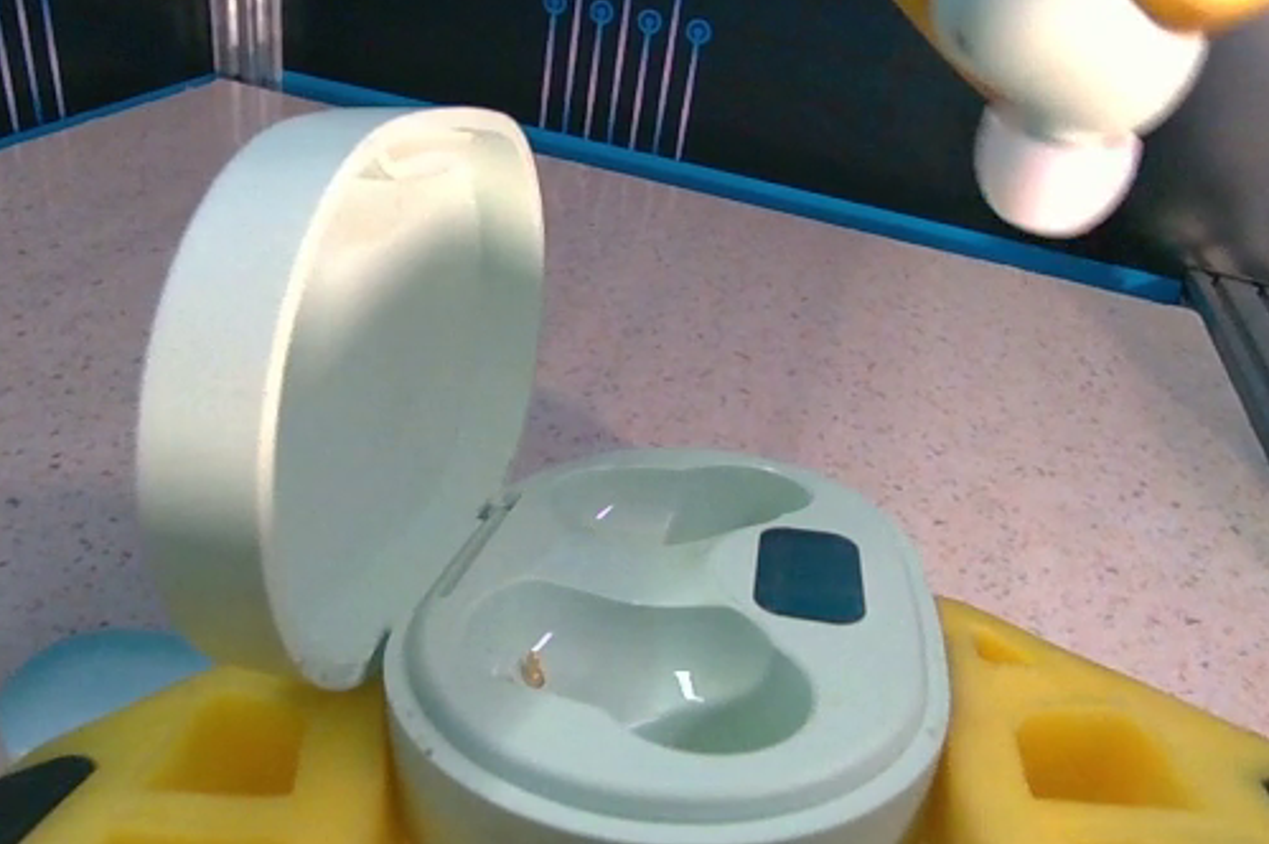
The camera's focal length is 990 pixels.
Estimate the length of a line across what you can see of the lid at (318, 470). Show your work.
True size ~ 3.7 cm
Edge pixels: (278, 672), (391, 112)
Size in the image = sqrt((391 - 278)**2 + (672 - 112)**2) = 571 px
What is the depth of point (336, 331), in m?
0.07
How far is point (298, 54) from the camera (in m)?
0.81
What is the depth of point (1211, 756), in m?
0.06
